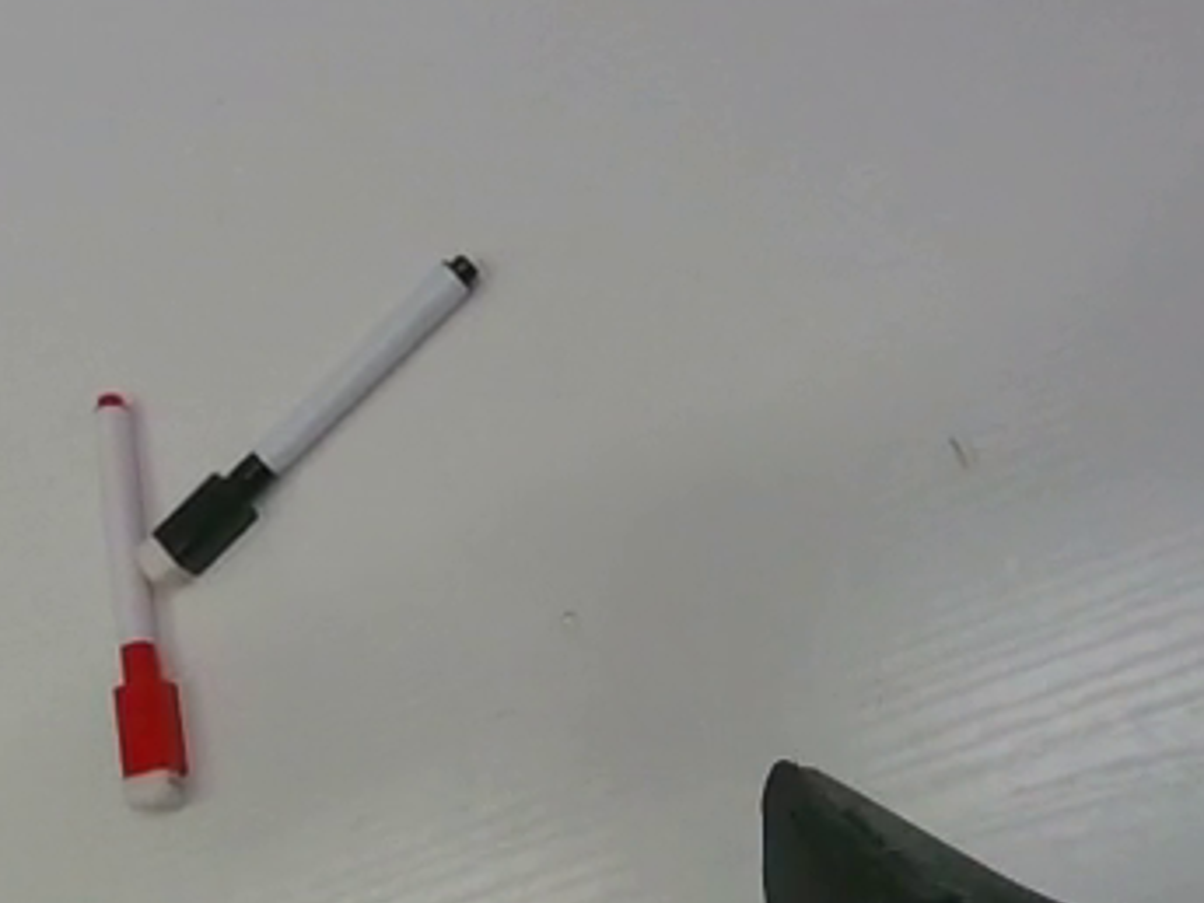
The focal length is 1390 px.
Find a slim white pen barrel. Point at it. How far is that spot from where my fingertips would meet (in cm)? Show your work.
Where the fingertips would meet: at (356, 812), depth ≈ 14.9 cm
Slim white pen barrel: at (442, 292), depth ≈ 34.1 cm
Ahead = object depth - fingertip depth = 34.1 - 14.9 = 19.2 cm
Right of the fingertips ≈ 1.4 cm
Down from the fingertips ≈ -10.3 cm
Straight-line distance = sqrt(ahead^2 + right^2 + down^2) = sqrt(19.2^2 + 1.4^2 + (-10.3)^2) = 21.8 cm
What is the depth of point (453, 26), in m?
0.364
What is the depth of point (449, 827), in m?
0.317
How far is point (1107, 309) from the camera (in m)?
0.291
